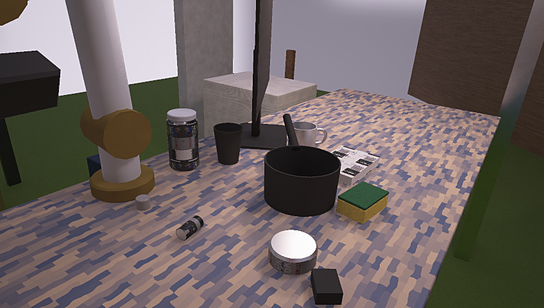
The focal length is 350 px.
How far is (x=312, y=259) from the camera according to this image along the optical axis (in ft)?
1.888

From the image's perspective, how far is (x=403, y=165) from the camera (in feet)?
3.309

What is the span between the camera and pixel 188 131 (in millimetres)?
862

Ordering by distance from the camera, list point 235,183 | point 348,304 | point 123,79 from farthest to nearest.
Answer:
point 235,183 → point 123,79 → point 348,304

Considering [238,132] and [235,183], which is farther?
[238,132]

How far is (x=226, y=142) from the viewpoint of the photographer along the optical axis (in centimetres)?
91.7

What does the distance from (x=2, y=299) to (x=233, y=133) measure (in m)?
0.561

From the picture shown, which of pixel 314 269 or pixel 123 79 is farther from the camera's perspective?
pixel 123 79

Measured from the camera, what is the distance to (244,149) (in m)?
1.061

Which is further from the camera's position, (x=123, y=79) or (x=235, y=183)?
(x=235, y=183)

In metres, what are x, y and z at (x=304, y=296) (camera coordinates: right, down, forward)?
(0.050, 0.219, 0.538)

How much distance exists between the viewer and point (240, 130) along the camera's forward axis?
92.1cm

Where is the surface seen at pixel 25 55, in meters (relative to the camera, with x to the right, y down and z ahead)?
(-0.135, -0.054, 0.192)

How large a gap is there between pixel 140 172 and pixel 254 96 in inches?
12.57

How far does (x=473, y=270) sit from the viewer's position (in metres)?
1.891

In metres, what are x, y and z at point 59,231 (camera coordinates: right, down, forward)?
(-0.397, 0.145, 0.656)

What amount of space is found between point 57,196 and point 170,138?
0.900 ft

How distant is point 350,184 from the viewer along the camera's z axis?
0.874m

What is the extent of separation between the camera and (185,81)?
275.0cm

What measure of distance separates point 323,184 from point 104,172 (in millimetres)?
472

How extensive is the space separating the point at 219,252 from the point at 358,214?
0.964ft

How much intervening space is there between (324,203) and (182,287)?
336mm

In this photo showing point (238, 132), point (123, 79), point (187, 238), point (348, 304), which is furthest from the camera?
point (238, 132)
